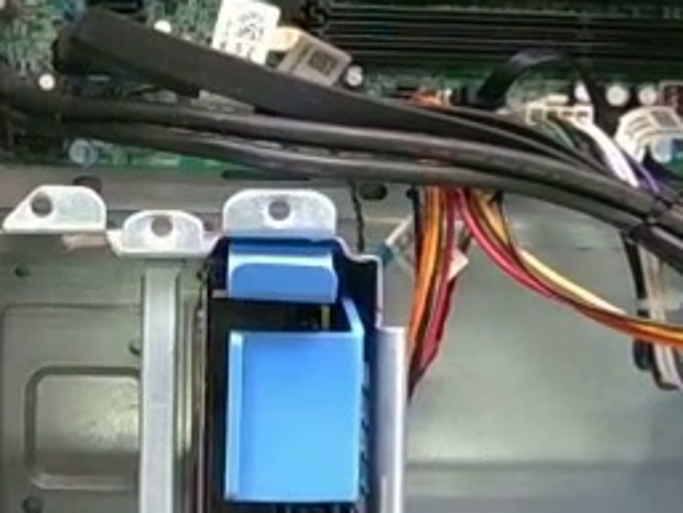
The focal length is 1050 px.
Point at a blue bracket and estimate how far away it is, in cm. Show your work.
Pixel: (296, 384)
Edges: (294, 503), (297, 246)
Span in pixels = √((297 − 294)² + (503 − 246)²) = 257 px
Real span ≈ 4.0 cm
Distance = focal length × real span ÷ span in pixels = 1050 × 4.0 ÷ 257 = 16.3 cm
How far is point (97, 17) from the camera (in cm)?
24.3
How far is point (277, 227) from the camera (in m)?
0.162
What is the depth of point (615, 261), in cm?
32.9
